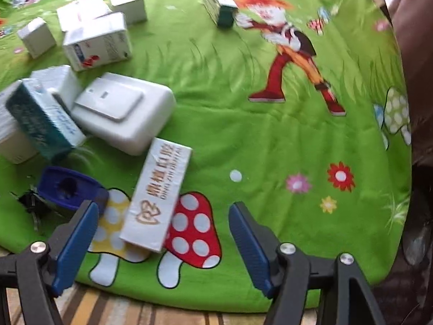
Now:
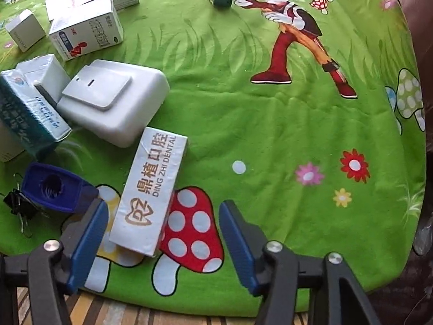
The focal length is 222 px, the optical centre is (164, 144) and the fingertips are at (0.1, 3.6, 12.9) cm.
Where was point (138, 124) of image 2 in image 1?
[148, 135]
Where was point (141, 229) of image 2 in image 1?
[149, 228]
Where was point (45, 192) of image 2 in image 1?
[60, 193]
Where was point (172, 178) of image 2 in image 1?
[177, 184]
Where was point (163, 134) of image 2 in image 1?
[170, 145]
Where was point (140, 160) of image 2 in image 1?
[149, 167]
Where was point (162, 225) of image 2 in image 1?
[168, 225]
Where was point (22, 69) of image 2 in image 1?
[38, 77]
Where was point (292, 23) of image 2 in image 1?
[289, 44]
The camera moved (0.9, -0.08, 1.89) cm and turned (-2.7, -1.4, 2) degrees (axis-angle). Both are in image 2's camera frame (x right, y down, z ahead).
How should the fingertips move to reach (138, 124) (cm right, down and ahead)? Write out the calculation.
Match in image 1: (148, 135)
Lens distortion: small
With the camera's turn undone = (148, 135) rotated by (2.7, 1.4, -2) degrees = (153, 125)
Parallax in x = 153 - 138 = 15 px
Pixels from centre = 153 - 164 = -11 px
Depth = (focal length * move right - pixels from centre * move ahead) / parallax = (222 * 0.9 - (-11) * 1.89) / 15 = (199.8 - (-20.79)) / 15 = 220.59 / 15 = 14.7 cm
Right of the camera = (x - centre x) * depth / focal length = (138 - 164) * 14.7 / 222 = -1.7 cm
Down from the camera = (y - centre y) * depth / focal length = (124 - 144) * 14.7 / 222 = -1.3 cm
From the fingertips = (right, down, depth) - fingertips = (-1.7, -1.3, 14.7) - (0.1, 3.6, 12.9) = (-1.8, -4.9, 1.8) cm
Between the fingers? no
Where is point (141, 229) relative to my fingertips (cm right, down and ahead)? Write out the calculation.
Match in image 1: (149, 228)
Lens distortion: small
With the camera's turn undone = (149, 228) rotated by (2.7, 1.4, -2) degrees = (157, 217)
Parallax in x = 157 - 141 = 16 px
Pixels from centre = 157 - 164 = -7 px
Depth = (focal length * move right - pixels from centre * move ahead) / parallax = (222 * 0.9 - (-7) * 1.89) / 16 = (199.8 - (-13.23)) / 16 = 213.03 / 16 = 13.3 cm
Right of the camera ~ -1.5 cm
Down from the camera ~ 5.4 cm
From the fingertips = (right, down, depth) - fingertips = (-1.5, 5.4, 13.3) - (0.1, 3.6, 12.9) = (-1.6, 1.8, 0.4) cm
Between the fingers? maybe
